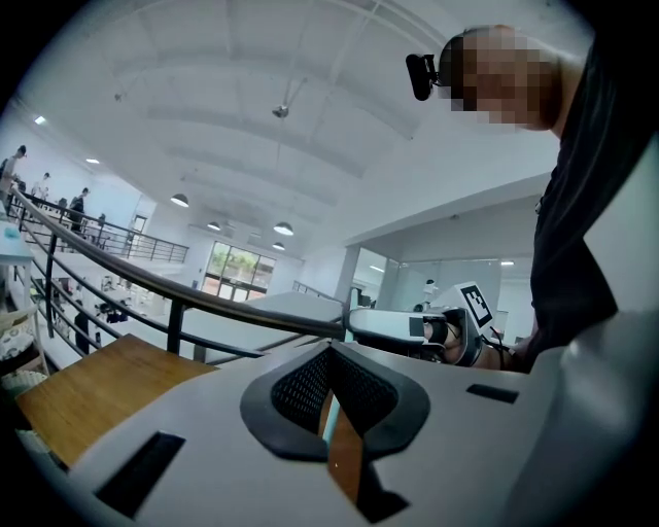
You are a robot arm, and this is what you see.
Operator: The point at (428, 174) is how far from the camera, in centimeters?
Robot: 140.1 cm
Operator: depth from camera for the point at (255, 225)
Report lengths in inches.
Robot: 240.2 in
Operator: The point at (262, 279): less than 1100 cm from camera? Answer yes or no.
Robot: yes
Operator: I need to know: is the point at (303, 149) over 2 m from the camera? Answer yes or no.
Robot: yes
